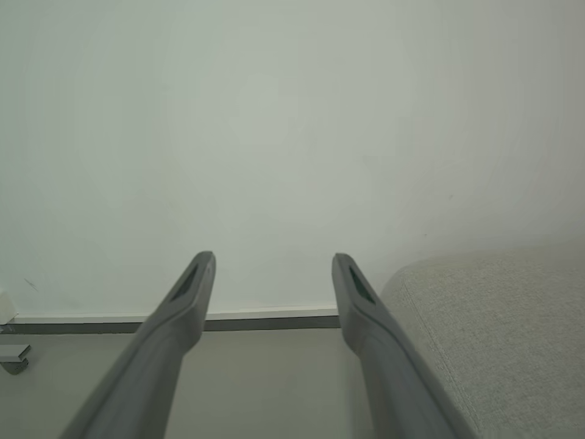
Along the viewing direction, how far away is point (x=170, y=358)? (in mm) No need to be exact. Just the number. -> 71
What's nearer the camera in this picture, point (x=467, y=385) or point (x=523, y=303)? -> point (x=467, y=385)
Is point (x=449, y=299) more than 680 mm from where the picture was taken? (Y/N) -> N
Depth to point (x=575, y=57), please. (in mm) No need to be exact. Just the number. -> 523
